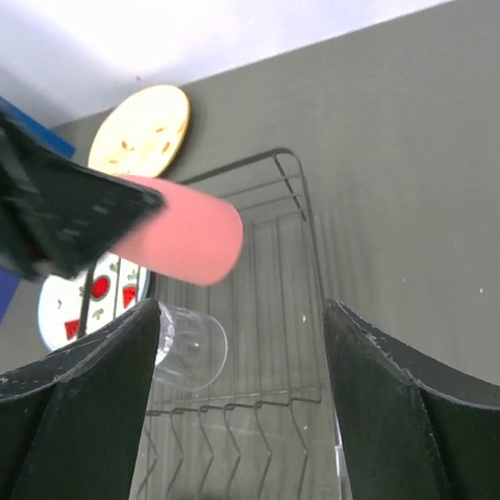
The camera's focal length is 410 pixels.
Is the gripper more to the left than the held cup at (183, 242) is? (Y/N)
N

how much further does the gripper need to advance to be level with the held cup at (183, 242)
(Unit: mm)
117 millimeters

